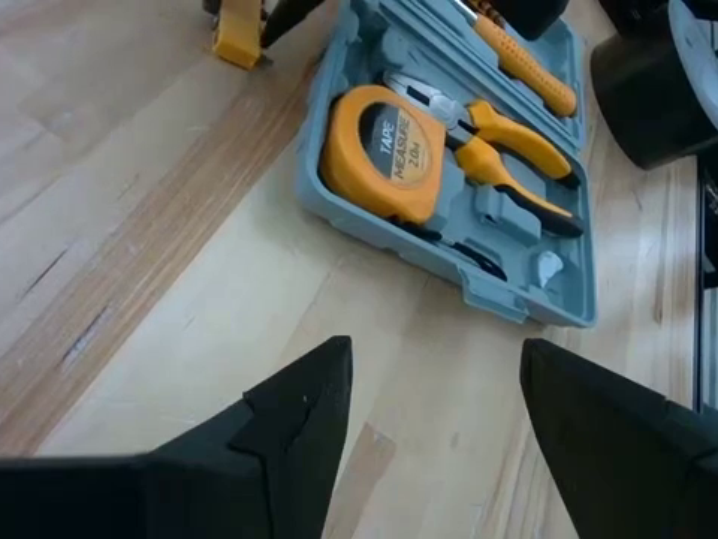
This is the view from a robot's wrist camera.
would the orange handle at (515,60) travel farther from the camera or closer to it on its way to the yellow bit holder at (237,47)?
closer
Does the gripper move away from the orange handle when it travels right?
no
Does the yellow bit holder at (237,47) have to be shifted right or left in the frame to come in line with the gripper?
right
